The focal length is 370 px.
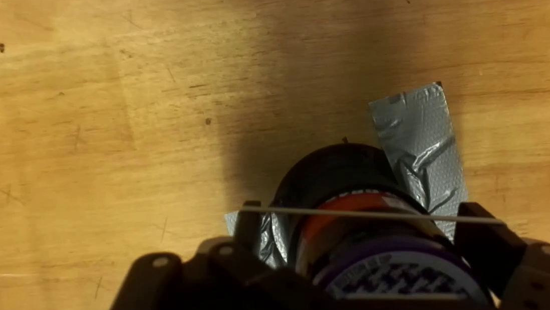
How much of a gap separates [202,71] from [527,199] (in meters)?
0.236

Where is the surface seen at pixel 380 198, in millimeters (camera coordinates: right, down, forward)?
(49, 20, 168)

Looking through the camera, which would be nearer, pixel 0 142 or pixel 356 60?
pixel 356 60

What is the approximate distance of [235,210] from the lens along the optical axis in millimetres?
259

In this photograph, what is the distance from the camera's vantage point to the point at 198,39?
0.798 feet

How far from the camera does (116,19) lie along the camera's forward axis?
245 mm

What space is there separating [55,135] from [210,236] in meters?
0.126

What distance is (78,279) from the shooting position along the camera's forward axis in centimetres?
27.5

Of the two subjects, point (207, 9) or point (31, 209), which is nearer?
point (207, 9)

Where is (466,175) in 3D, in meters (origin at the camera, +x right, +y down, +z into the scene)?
(0.130, 0.014, 0.245)

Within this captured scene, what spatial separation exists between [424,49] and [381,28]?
31 millimetres

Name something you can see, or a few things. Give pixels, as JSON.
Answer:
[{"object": "rubber band", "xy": [369, 214]}]

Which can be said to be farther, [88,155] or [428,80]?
[88,155]

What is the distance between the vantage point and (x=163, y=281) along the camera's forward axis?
9.8 centimetres

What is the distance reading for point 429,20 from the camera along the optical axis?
23.2 centimetres

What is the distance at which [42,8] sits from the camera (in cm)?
24.7

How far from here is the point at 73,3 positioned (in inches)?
9.65

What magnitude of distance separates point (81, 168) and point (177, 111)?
0.262ft
